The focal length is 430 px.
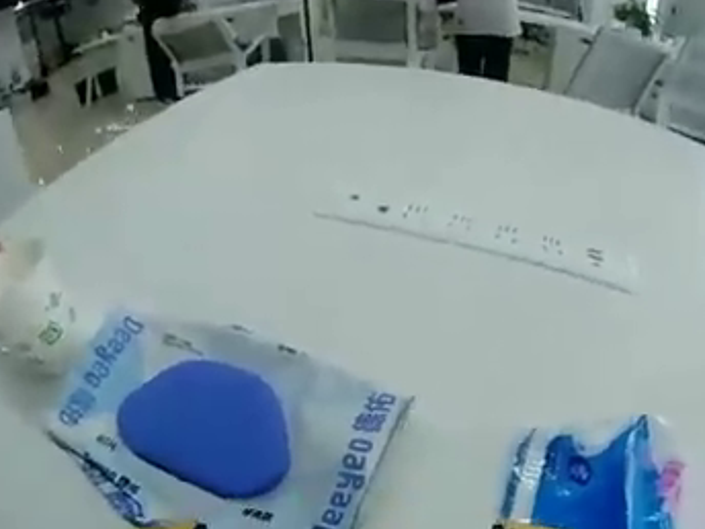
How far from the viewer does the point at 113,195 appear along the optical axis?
0.478 m

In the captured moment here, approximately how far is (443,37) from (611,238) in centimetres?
237.1

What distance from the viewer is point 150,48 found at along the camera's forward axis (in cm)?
304.2

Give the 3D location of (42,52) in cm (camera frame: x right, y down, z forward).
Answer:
(-397.8, -305.0, 413.6)

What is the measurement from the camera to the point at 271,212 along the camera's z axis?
0.410 metres

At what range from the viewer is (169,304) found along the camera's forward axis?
1.042ft

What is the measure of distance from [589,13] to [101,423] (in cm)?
555.2

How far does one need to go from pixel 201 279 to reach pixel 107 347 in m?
0.100

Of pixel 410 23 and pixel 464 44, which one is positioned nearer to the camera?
pixel 410 23

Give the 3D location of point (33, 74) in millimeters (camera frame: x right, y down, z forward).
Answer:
(-4123, -2773, 4217)

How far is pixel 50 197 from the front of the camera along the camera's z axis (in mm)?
507

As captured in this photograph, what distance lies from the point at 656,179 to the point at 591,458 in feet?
1.578

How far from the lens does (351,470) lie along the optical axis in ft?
0.623

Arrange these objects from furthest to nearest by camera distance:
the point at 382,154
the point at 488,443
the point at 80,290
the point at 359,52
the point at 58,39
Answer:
the point at 58,39 → the point at 359,52 → the point at 382,154 → the point at 80,290 → the point at 488,443

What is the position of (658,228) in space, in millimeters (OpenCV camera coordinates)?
(335, -56, 392)

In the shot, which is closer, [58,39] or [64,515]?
[64,515]

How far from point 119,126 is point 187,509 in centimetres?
380.0

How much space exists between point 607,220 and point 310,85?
579 mm

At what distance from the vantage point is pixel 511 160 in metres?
0.496

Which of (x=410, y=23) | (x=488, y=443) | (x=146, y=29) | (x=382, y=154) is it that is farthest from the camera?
(x=146, y=29)

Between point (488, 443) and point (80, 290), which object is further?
point (80, 290)

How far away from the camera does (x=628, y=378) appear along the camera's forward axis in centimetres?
24.6

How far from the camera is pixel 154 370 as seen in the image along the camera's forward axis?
25.2 centimetres
